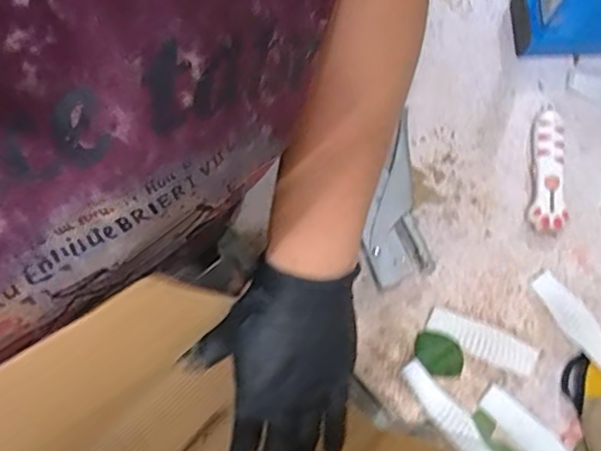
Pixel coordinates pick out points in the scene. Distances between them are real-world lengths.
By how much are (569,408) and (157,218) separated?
392mm

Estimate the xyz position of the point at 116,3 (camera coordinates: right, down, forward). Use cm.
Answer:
(-5.4, -6.5, 18.0)

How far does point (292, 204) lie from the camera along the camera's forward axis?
0.336m

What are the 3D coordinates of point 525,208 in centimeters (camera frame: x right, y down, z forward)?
(19.8, -1.5, 50.8)

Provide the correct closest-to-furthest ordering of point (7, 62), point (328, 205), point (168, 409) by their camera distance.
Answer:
point (7, 62) → point (328, 205) → point (168, 409)

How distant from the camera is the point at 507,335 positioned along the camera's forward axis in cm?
47.2

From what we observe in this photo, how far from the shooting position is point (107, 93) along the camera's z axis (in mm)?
192

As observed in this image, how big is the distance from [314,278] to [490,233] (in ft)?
0.762

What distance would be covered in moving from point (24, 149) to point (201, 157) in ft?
0.189

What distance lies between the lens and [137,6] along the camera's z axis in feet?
0.594

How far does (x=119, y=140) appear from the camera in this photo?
19.8cm

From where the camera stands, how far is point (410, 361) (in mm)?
467

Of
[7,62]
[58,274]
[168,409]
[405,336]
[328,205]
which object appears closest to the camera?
[7,62]

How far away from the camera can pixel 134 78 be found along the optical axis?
0.190 metres

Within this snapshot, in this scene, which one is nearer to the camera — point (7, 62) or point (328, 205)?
point (7, 62)

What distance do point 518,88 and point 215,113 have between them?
1.374 feet

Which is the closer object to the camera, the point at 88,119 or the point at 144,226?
the point at 88,119

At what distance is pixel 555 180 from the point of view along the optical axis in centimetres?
50.1

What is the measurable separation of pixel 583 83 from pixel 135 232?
1.568 ft

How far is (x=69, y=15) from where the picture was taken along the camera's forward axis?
18.2 centimetres

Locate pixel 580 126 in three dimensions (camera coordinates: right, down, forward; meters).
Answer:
(0.260, -0.092, 0.535)

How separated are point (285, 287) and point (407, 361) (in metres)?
0.177

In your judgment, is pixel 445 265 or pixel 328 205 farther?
pixel 445 265
